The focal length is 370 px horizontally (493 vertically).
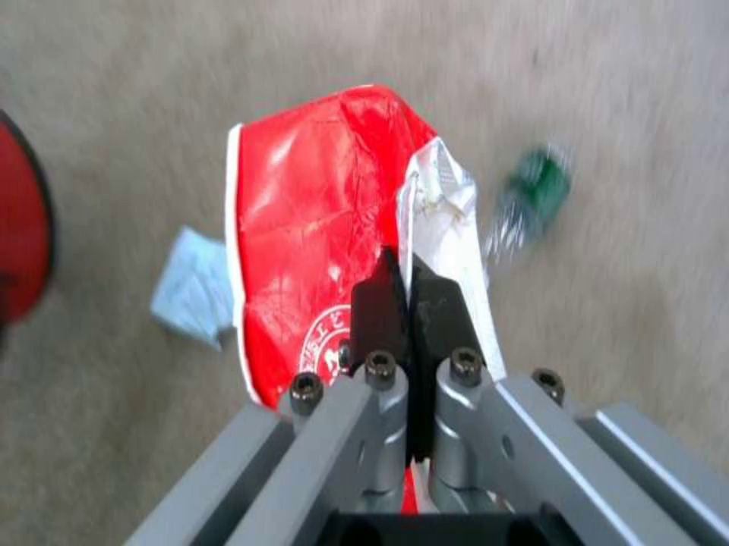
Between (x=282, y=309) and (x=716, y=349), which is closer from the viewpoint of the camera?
(x=282, y=309)

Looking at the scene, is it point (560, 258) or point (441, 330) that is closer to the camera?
point (441, 330)

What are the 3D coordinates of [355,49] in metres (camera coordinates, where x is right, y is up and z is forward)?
(-0.013, 0.232, 0.507)

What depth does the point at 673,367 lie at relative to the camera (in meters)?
0.402

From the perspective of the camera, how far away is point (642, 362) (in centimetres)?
40.4

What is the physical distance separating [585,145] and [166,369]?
54.8 centimetres

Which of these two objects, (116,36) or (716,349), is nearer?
(716,349)

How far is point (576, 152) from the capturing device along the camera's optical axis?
0.465 metres

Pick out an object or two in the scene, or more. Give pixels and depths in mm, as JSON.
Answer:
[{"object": "red wrapper", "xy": [304, 221], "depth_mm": 152}, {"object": "bluish tissue", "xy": [190, 287], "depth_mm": 415}]

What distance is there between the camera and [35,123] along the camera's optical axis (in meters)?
0.491

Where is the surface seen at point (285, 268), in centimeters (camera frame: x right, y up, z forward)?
(-3.2, 0.2, 15.1)

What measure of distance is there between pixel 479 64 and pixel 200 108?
0.377m

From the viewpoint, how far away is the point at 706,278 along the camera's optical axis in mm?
424

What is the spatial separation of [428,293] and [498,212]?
36.9 centimetres

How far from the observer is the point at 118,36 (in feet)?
1.712

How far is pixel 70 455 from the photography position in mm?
396

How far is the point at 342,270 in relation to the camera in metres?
0.145

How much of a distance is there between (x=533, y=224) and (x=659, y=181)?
0.192 m
